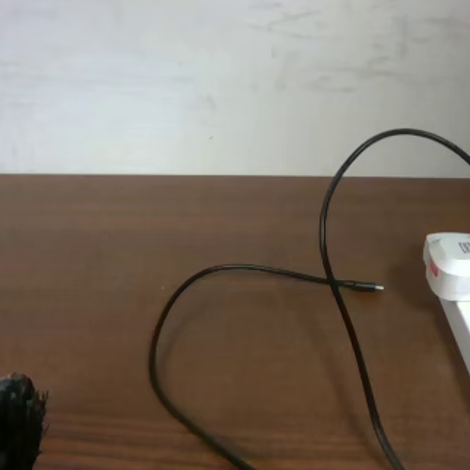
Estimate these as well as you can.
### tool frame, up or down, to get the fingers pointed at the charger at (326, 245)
Down.

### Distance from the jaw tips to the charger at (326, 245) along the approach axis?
0.324 m.

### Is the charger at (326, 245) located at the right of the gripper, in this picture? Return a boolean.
true

